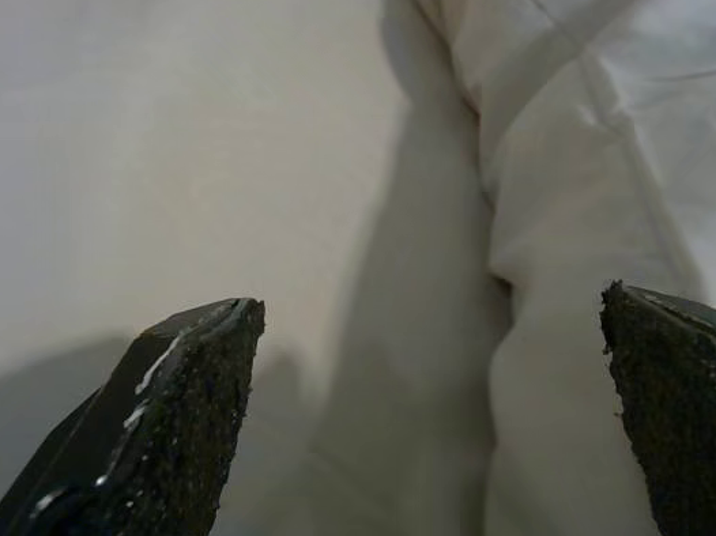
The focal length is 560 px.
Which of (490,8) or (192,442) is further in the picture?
(490,8)

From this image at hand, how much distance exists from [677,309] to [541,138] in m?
0.153

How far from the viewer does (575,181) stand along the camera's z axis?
0.191m

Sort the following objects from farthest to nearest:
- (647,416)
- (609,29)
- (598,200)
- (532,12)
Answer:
1. (532,12)
2. (609,29)
3. (598,200)
4. (647,416)

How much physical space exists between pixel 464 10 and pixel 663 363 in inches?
11.77

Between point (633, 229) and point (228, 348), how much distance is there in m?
0.117

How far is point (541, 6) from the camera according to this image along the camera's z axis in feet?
0.846

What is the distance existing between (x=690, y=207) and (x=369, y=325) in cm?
10.0

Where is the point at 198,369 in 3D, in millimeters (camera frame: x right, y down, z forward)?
(-22, 14, 78)

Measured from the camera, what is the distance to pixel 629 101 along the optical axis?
0.185 meters

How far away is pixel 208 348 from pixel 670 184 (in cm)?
13.2

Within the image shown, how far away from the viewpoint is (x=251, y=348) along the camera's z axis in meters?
0.108

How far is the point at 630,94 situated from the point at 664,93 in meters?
0.011

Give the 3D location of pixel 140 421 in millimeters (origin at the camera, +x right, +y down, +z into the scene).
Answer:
(-26, 18, 66)

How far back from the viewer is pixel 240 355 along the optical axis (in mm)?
99

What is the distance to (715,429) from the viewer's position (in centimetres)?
7.2

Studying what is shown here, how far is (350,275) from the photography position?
194mm

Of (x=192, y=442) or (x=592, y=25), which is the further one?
(x=592, y=25)

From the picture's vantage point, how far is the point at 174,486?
0.071 m

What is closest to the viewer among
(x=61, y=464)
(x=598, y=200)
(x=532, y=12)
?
(x=61, y=464)

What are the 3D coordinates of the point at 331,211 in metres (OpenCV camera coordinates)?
(-0.010, -0.021, 0.208)

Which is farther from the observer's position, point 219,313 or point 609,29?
point 609,29

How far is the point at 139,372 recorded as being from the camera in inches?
2.95
